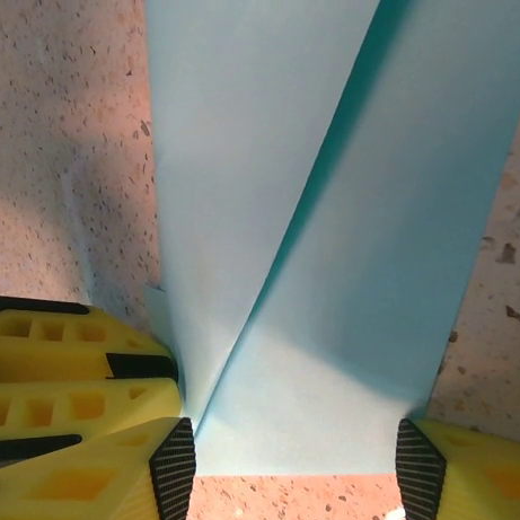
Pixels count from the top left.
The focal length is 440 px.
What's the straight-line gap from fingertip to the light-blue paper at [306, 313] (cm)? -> 2.8 cm
